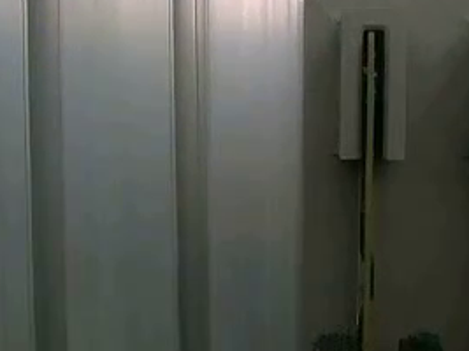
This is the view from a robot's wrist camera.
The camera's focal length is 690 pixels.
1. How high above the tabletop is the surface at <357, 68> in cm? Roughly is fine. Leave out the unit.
3
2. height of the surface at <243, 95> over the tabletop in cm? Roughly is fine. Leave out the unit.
0
